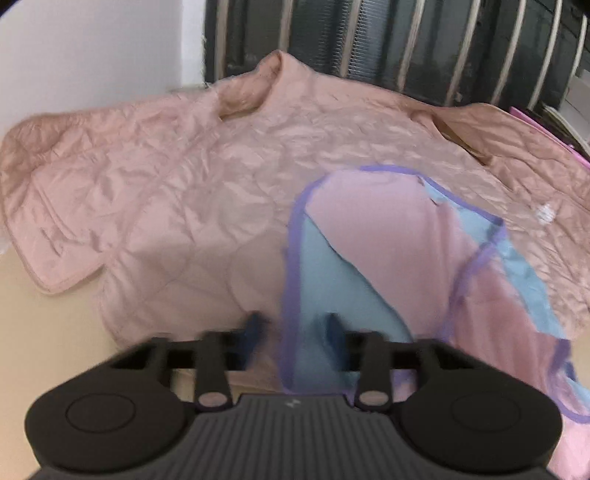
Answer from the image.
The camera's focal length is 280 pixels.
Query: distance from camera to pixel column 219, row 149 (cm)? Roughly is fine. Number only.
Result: 30
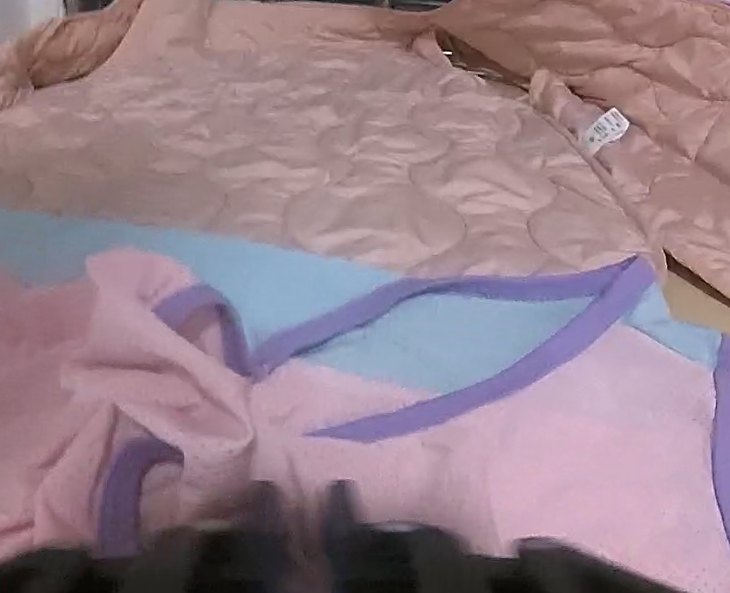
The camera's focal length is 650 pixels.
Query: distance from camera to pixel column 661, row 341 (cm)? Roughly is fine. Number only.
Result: 24
